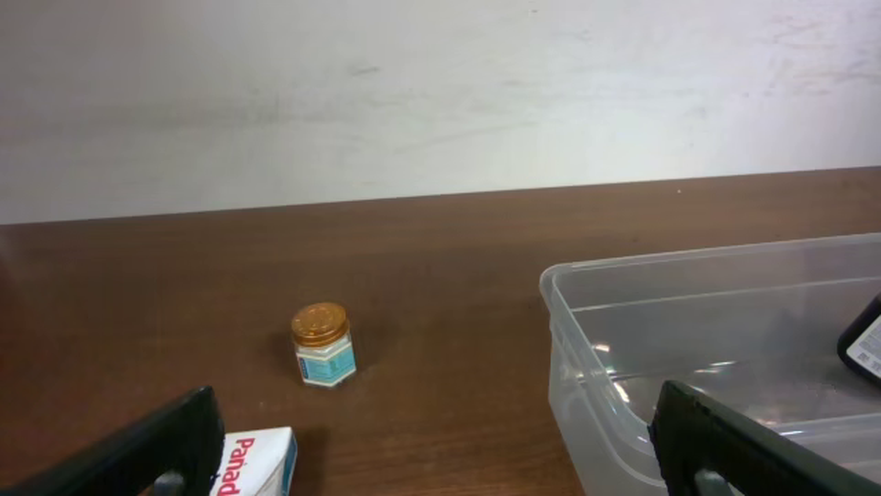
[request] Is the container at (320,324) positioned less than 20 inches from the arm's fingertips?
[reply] yes
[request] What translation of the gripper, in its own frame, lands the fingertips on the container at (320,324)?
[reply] left by 3.3 inches, down by 4.3 inches and forward by 7.2 inches
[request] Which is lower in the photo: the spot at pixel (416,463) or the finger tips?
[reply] the spot at pixel (416,463)
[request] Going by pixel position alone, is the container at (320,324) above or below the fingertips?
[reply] above
